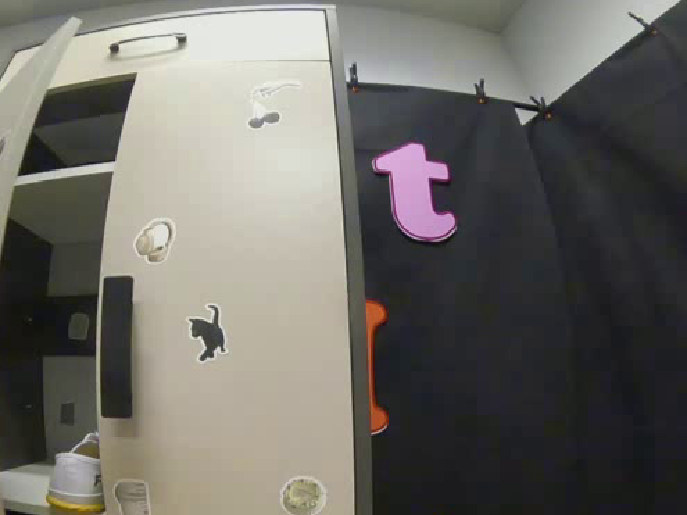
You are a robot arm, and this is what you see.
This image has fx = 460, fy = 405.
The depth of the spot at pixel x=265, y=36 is 22.0 inches.
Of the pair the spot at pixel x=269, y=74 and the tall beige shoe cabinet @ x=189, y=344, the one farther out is the spot at pixel x=269, y=74.
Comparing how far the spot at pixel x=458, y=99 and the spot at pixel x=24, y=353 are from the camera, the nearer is the spot at pixel x=24, y=353.
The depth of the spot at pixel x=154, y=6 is 72.1 inches.
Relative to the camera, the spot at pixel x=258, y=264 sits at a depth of 16.9 inches.
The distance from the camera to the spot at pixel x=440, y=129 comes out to 45.4 inches.
